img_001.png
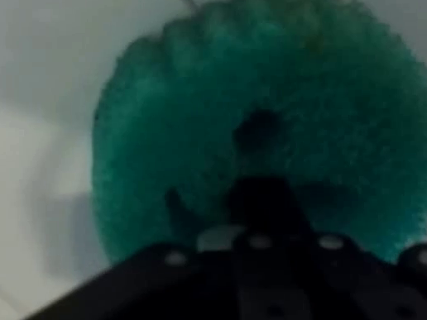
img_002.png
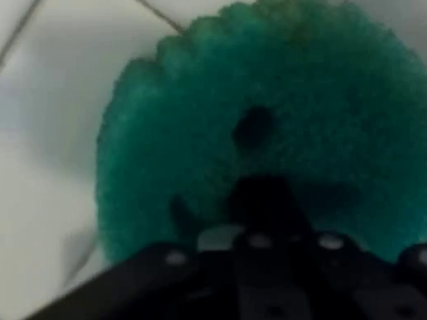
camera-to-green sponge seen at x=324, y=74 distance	14.9 centimetres
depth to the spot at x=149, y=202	15.6 centimetres
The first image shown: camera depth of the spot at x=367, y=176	16.3 centimetres
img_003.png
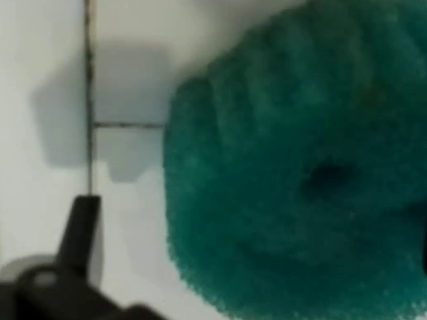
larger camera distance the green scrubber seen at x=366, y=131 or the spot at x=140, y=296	the spot at x=140, y=296
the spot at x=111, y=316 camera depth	9.6 centimetres
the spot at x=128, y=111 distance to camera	17.5 centimetres
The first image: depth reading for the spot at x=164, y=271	11.6 centimetres
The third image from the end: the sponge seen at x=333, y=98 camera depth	15.2 centimetres
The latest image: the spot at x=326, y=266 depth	16.8 centimetres
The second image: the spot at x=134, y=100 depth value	14.8 centimetres
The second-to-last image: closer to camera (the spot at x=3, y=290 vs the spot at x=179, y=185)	the spot at x=179, y=185
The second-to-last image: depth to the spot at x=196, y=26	15.7 centimetres
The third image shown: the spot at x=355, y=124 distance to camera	12.8 centimetres
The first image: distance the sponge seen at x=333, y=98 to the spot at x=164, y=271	6.4 centimetres
